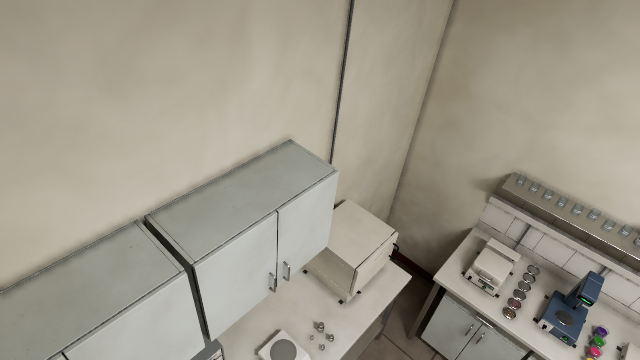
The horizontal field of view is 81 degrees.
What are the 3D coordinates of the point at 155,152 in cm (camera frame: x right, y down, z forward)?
(-52.3, -8.7, 119.2)

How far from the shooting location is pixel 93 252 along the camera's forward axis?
115.7cm

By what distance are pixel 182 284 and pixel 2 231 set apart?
0.47 metres

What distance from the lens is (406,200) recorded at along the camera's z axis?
3222 mm

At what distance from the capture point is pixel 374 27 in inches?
69.08

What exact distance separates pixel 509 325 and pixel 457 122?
4.333 feet

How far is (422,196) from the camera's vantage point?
307.9 cm

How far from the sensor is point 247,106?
1.39 meters

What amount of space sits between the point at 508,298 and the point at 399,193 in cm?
118.3

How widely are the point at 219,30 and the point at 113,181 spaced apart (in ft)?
1.83

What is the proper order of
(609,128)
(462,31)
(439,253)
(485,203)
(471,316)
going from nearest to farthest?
(609,128)
(462,31)
(471,316)
(485,203)
(439,253)

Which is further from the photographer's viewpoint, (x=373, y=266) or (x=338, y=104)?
(x=373, y=266)

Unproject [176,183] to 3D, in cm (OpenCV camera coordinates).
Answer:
(-50.7, 1.2, 132.4)

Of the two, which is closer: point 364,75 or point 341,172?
point 364,75

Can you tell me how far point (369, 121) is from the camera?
2.21m

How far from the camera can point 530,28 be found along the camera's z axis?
2.03 metres

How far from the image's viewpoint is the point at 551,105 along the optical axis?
2126 mm

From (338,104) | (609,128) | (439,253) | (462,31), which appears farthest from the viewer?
(439,253)

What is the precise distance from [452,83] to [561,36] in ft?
2.15

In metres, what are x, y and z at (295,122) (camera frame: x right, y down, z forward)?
(-0.109, -0.256, 1.668)

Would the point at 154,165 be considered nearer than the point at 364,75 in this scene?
Yes

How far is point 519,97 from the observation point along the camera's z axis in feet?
7.29

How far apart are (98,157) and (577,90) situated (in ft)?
7.40
